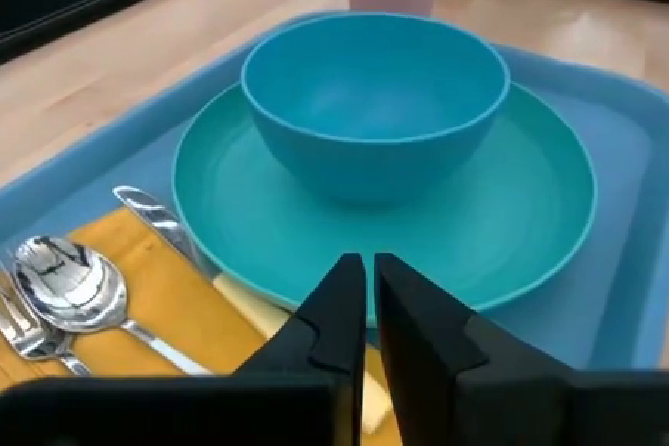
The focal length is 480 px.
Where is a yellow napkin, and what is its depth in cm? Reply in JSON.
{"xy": [160, 306], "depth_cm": 25.2}
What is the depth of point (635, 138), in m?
0.348
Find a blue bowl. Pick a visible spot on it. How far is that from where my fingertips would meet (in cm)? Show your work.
Where the fingertips would meet: at (362, 269), depth ~ 11.0 cm
Blue bowl: at (374, 92), depth ~ 33.6 cm
Forward = object depth - fingertip depth = 33.6 - 11.0 = 22.6 cm
Right of the fingertips ~ 2.9 cm
Down from the fingertips ~ -8.4 cm
Total distance = sqrt(forward**2 + right**2 + down**2) = sqrt(22.6**2 + 2.9**2 + (-8.4)**2) = 24.3 cm
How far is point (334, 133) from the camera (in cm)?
33.6
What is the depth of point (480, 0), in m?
0.540
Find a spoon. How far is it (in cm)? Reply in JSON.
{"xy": [67, 281], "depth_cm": 24.7}
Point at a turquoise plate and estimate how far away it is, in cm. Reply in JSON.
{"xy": [536, 210], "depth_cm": 28.1}
